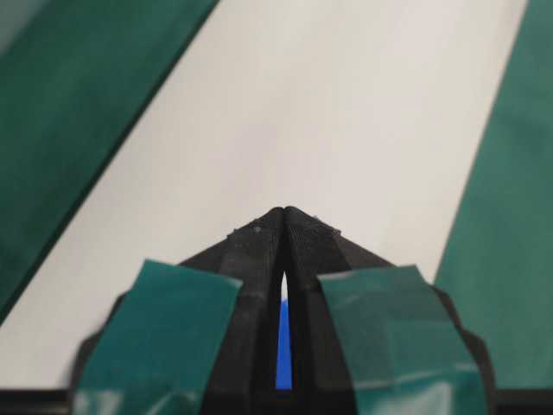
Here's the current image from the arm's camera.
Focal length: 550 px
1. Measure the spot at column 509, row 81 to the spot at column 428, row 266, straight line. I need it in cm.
15.8
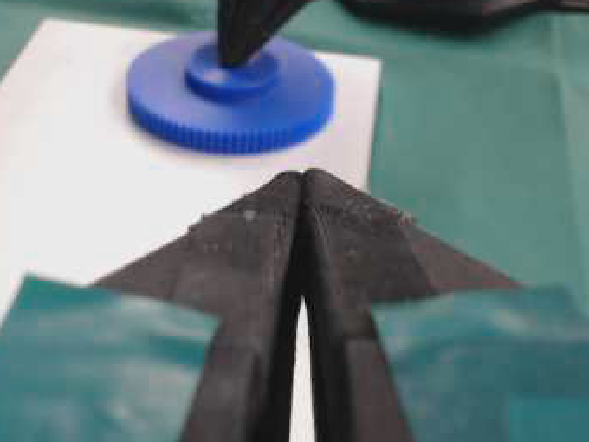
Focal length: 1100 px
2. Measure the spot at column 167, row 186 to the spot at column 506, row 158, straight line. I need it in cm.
18.5
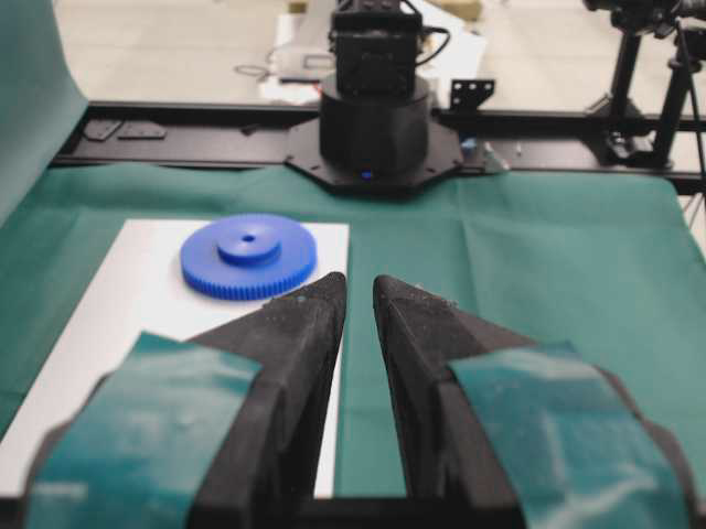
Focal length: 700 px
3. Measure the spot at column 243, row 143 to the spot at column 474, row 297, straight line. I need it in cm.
37.0
